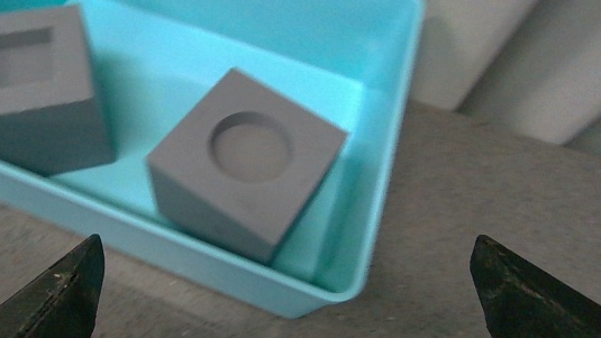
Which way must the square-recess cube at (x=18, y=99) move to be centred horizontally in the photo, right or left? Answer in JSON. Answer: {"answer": "right"}
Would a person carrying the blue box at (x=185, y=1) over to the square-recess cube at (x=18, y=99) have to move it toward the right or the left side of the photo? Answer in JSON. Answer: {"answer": "left"}
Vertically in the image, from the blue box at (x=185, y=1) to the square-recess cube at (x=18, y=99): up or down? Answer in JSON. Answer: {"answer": "down"}
